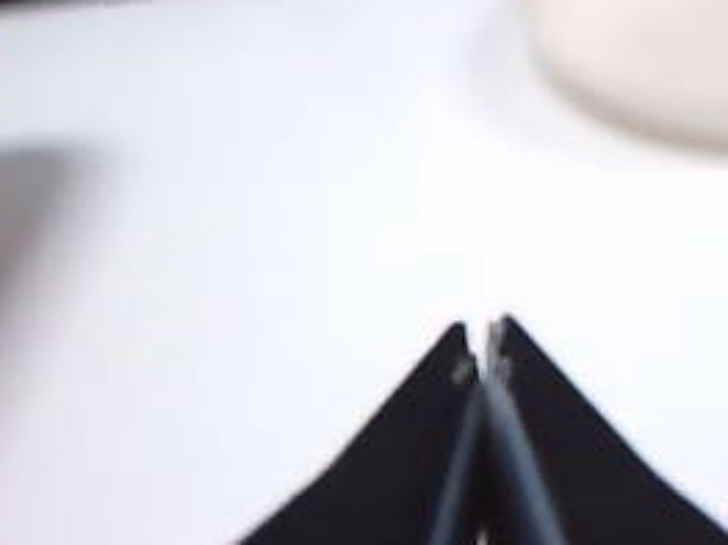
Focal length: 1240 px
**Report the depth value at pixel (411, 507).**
It's roughly 9.3 cm from the lens.

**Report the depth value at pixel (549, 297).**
It's roughly 34.1 cm from the lens.

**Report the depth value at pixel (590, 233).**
It's roughly 36.1 cm from the lens.

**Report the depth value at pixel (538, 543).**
It's roughly 9.5 cm from the lens.

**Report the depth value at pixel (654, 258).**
It's roughly 34.5 cm from the lens.

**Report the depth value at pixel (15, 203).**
It's roughly 44.8 cm from the lens.

